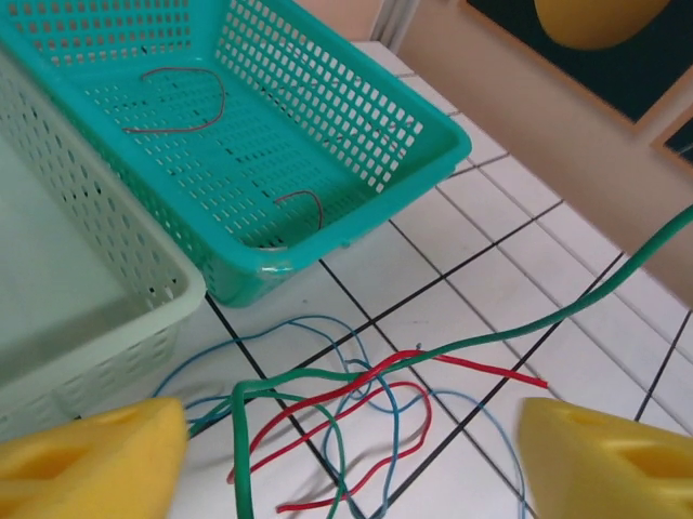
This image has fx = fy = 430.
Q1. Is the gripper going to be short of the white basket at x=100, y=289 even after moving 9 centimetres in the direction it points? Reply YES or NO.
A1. YES

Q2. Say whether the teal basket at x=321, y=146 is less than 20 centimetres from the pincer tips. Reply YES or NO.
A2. NO

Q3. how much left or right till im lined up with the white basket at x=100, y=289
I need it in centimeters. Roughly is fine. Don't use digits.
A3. Sixteen centimetres left

